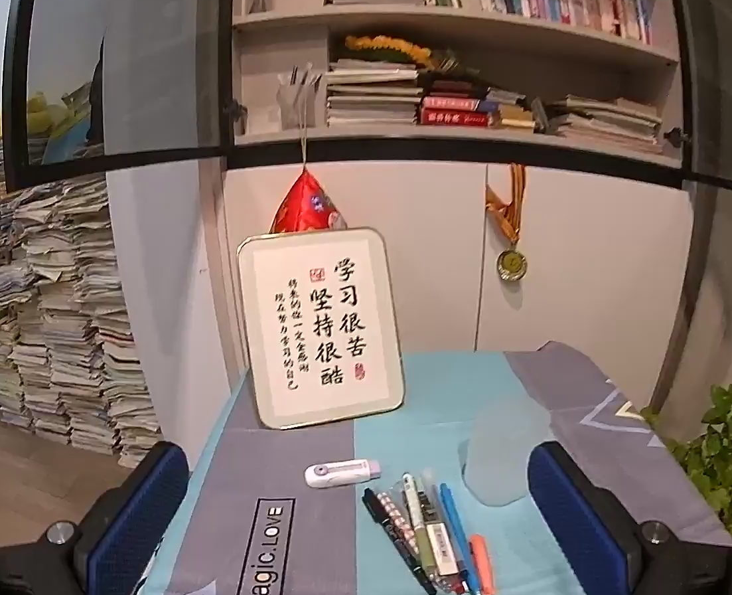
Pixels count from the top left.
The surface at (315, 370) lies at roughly 492 millimeters from the camera.
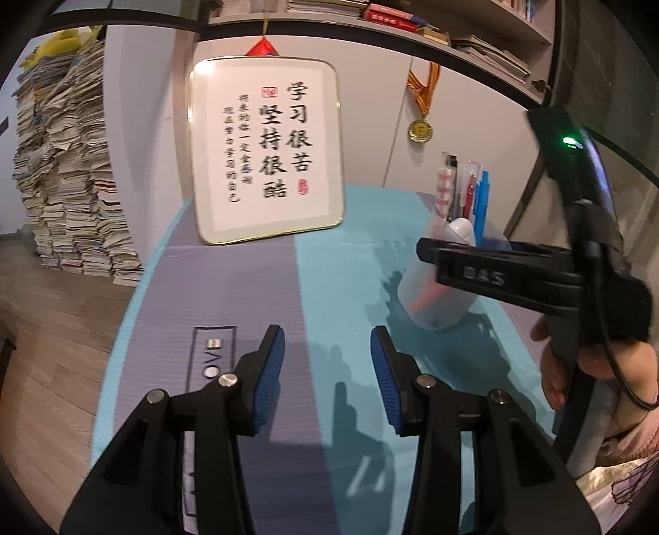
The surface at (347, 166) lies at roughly 611 millimeters from the camera.
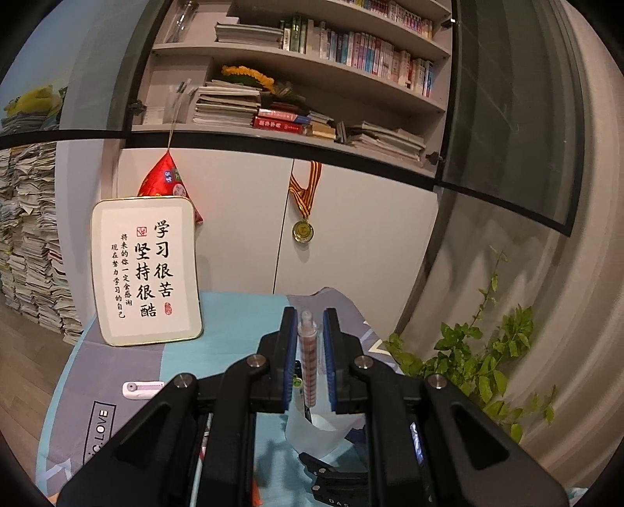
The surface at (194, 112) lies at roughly 536 millimeters from the camera.
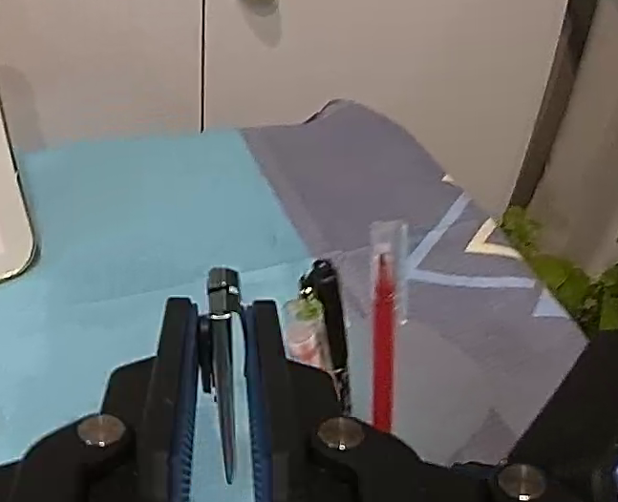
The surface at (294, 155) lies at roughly 501 millimeters from the camera.
